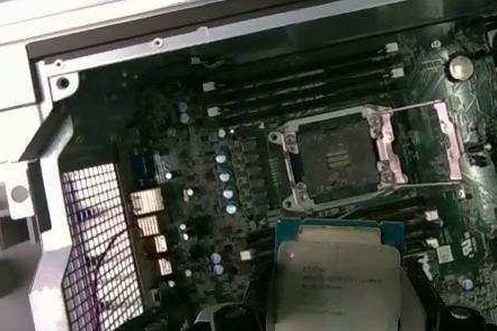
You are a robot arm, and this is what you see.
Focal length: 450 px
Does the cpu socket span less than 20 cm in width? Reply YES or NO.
YES
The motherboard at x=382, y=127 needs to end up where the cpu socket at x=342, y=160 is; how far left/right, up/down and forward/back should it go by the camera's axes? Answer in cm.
left 3.2, down 2.7 and forward 0.4
